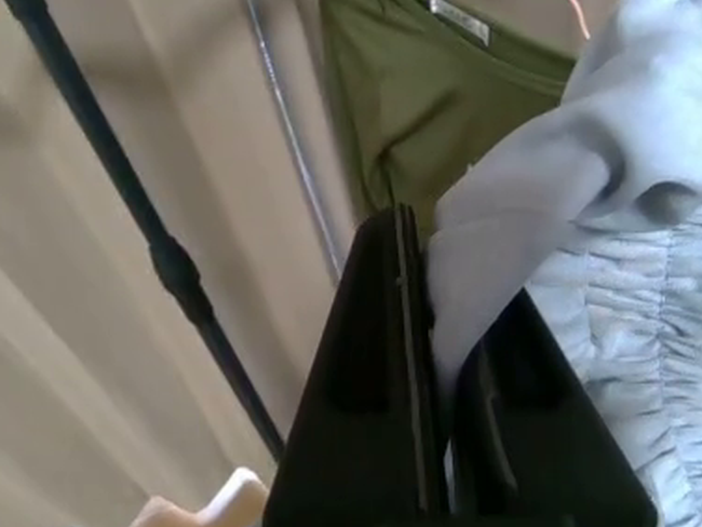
Prompt: Please report the distance between the lens and the spot at pixel (x=460, y=73). [cm] Leave out the unit.
Response: 49.2

Prompt: Let me know the depth of the spot at pixel (x=345, y=166). [cm] Leave out the unit.
Response: 73.4

Prompt: Camera distance of the spot at pixel (x=194, y=159)? [cm] Leave out the unit.
Response: 75.9

